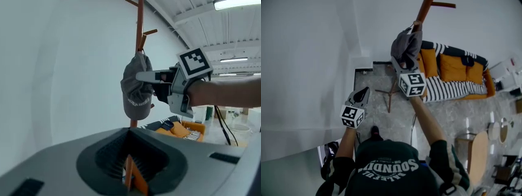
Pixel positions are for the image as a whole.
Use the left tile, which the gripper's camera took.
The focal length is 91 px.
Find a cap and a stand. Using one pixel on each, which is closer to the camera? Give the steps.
Cap: pixel (136, 92), depth ~ 30.2 cm
Stand: pixel (140, 29), depth ~ 41.0 cm
Comparison: 30.2 < 41.0
Closer to the camera: cap
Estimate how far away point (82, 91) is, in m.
0.75
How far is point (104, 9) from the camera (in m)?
0.86
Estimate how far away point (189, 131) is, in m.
1.46
